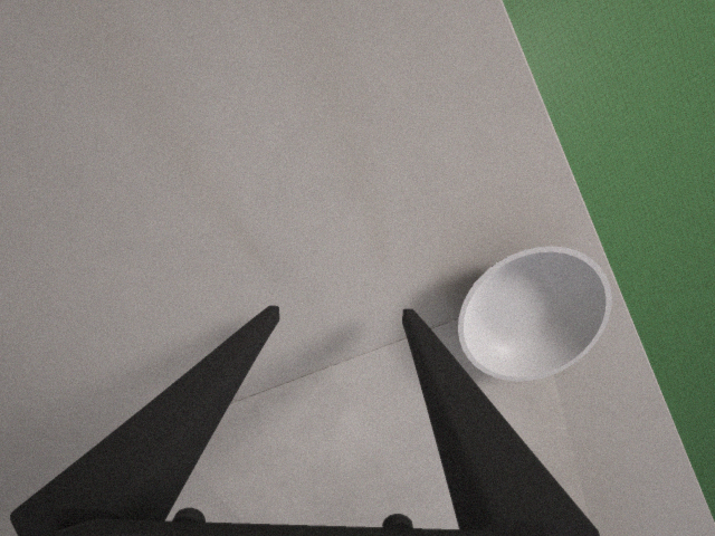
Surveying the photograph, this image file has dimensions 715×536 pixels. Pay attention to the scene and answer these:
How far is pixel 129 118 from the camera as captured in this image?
13.9 centimetres

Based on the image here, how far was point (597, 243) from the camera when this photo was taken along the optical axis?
0.534ft

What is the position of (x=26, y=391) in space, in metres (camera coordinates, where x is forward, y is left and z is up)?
(0.192, 0.227, -0.085)

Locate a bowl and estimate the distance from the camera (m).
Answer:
(534, 313), 0.171 m

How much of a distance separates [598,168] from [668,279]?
19.94 inches

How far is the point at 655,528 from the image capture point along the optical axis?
24.8 centimetres

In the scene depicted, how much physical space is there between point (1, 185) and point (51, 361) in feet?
0.366

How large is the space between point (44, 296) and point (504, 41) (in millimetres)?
289

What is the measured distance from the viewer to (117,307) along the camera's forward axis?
0.565 feet

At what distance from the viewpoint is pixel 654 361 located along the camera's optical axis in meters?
1.083

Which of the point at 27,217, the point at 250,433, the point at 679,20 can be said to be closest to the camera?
the point at 27,217

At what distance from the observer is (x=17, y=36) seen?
0.128m

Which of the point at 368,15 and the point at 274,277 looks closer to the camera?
the point at 368,15

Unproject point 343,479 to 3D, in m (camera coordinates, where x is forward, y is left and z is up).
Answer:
(0.222, 0.011, -0.168)

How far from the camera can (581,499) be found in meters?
0.233

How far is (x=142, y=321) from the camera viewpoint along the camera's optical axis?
17.5 cm

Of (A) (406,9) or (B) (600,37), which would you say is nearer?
(A) (406,9)

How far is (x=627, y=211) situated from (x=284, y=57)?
1.182 m
